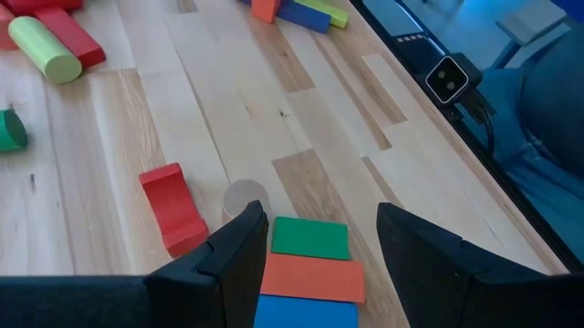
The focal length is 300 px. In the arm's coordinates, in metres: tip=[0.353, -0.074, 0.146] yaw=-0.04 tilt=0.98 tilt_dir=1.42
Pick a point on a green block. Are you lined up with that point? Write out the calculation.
Green block: at (305, 237)
Going straight down, the gripper lands at: (282, 293)
Gap right in the picture ≈ 0.016 m
Gap up in the picture ≈ 0.043 m
Picture right, in the arm's axes = (cos(yaw), sin(yaw)) = (cos(-0.04), sin(-0.04)) = (0.999, -0.040)
Picture up, in the arm's axes = (-sin(yaw), cos(yaw)) = (0.040, 0.999)
Move = gap right × picture right + gap up × picture up = 0.016 × (0.999, -0.040) + 0.043 × (0.040, 0.999) = (0.018, 0.042) m
New position = tip + move = (0.353, -0.074) + (0.018, 0.042) = (0.371, -0.032) m
Length of the move = √(0.018² + 0.042²) = 0.046 m
Lined up (within 0.02 m)? 0.046 ≥ 0.02, so no
